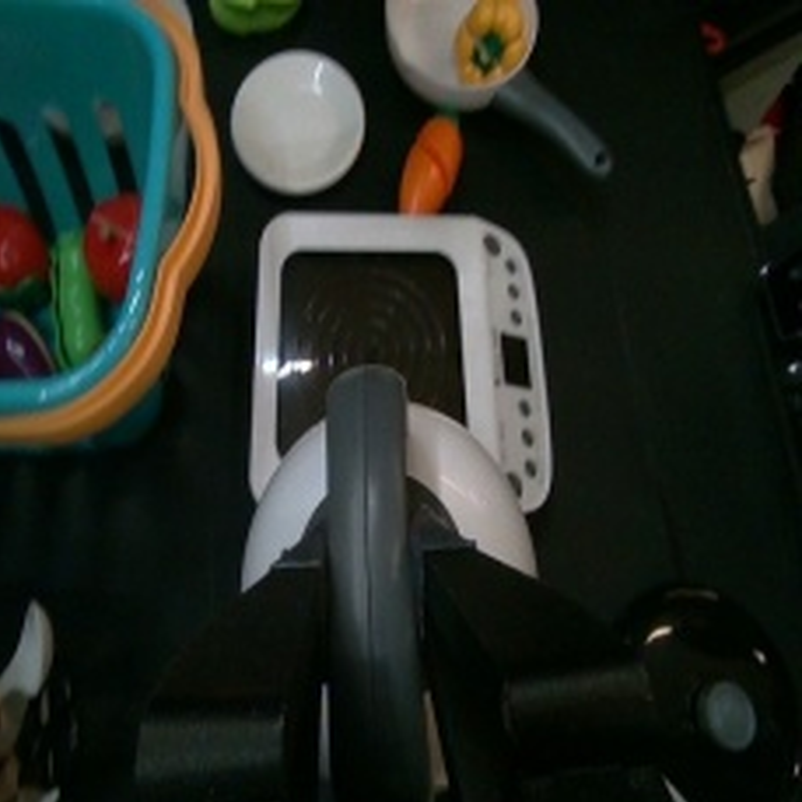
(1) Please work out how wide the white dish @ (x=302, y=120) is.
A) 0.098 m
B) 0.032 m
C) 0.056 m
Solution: A
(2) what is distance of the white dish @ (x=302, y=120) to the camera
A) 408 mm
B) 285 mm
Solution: A
